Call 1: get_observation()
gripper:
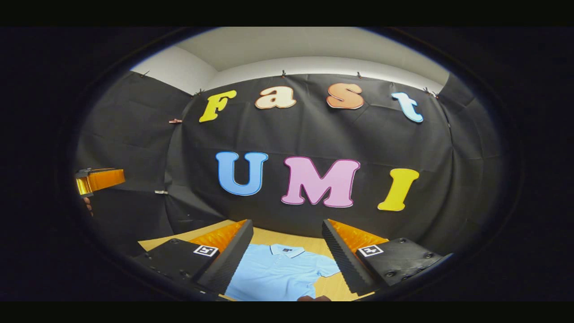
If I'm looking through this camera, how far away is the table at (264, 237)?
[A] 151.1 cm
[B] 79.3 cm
[B] 79.3 cm
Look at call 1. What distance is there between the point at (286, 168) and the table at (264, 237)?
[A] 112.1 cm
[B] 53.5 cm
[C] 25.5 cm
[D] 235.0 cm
[B] 53.5 cm
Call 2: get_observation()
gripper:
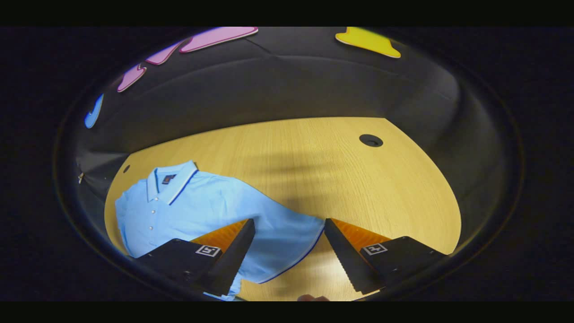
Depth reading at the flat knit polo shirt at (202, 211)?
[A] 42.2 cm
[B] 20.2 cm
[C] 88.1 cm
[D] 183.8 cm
[B] 20.2 cm
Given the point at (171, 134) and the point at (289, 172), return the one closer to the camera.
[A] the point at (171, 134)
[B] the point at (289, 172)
[B] the point at (289, 172)
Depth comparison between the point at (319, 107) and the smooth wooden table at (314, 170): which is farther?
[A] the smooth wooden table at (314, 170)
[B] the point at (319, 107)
[B] the point at (319, 107)
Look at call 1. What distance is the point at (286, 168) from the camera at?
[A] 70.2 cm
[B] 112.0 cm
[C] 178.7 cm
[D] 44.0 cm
[A] 70.2 cm
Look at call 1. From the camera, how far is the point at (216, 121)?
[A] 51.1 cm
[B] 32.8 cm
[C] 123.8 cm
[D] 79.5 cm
[D] 79.5 cm
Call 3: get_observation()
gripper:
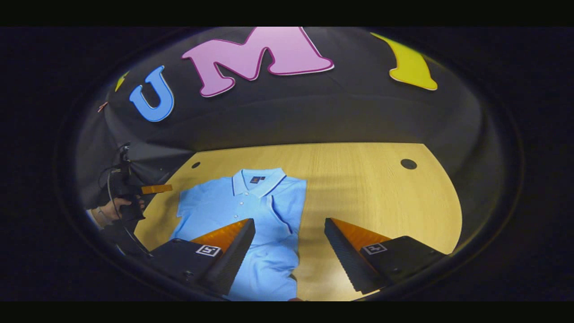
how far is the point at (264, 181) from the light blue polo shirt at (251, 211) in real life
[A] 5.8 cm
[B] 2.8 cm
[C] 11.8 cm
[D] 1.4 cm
[C] 11.8 cm
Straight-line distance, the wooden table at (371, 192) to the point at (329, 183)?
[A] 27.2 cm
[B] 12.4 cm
[B] 12.4 cm
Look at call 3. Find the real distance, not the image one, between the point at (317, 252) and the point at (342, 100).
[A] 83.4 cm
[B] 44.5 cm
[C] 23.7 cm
[B] 44.5 cm
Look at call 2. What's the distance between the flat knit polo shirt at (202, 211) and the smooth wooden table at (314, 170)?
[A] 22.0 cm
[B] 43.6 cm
[A] 22.0 cm
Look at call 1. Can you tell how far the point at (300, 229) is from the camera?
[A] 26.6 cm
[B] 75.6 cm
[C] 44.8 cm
[B] 75.6 cm
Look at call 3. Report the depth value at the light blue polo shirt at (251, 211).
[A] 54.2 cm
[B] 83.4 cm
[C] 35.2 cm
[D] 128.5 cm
[C] 35.2 cm
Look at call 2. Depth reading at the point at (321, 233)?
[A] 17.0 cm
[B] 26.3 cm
[A] 17.0 cm
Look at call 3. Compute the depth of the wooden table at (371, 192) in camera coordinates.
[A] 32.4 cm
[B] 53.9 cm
[A] 32.4 cm
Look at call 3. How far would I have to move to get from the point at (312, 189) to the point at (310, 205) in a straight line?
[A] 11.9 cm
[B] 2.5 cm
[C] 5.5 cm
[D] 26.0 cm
[C] 5.5 cm
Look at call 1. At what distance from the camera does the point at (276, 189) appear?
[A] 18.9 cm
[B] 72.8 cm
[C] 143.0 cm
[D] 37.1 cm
[B] 72.8 cm
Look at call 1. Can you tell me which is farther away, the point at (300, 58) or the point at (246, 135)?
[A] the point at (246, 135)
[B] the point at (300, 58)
[B] the point at (300, 58)
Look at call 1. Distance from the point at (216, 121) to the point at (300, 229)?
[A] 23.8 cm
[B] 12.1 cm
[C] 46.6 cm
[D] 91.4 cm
[D] 91.4 cm
